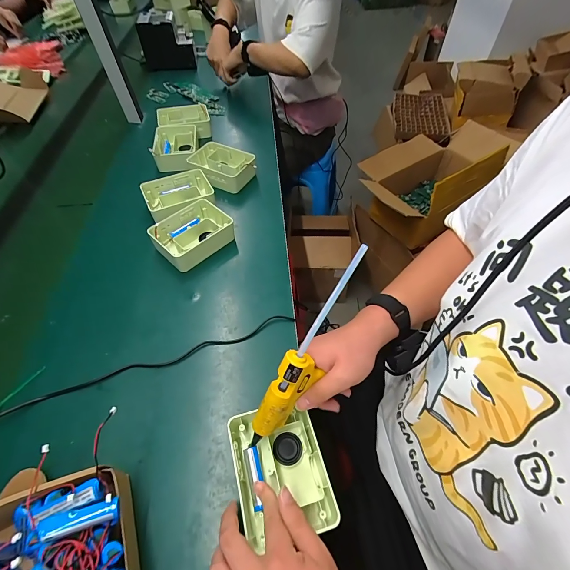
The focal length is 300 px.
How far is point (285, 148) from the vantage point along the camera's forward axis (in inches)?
45.52

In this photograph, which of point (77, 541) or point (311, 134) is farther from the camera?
point (311, 134)

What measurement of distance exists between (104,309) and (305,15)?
87.5 centimetres

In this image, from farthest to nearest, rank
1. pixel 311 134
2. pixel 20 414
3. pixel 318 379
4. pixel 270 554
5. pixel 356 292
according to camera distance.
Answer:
pixel 356 292 → pixel 311 134 → pixel 20 414 → pixel 318 379 → pixel 270 554

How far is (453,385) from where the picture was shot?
11.67 inches

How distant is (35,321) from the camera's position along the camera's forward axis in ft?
1.705

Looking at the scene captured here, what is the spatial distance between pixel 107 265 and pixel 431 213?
899 millimetres

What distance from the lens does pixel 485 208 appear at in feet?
1.198

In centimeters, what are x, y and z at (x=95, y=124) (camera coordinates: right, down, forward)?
(-55.3, -46.9, 87.1)

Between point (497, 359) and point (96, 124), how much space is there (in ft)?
3.584

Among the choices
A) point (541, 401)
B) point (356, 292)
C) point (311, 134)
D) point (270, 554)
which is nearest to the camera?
point (541, 401)

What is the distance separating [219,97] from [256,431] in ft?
3.534

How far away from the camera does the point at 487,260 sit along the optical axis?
28.0 centimetres

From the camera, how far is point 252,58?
906 mm

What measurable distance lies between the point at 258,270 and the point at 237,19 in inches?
43.42

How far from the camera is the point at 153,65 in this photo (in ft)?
3.811

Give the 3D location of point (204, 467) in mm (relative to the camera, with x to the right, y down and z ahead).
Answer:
(-107, 240, 402)

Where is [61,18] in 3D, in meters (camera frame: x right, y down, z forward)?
(-1.041, -1.247, 1.383)

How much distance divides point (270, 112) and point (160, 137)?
37.8cm

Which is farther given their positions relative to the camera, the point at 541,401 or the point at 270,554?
the point at 270,554

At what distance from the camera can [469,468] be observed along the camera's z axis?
0.287 meters

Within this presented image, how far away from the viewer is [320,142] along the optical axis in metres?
1.220
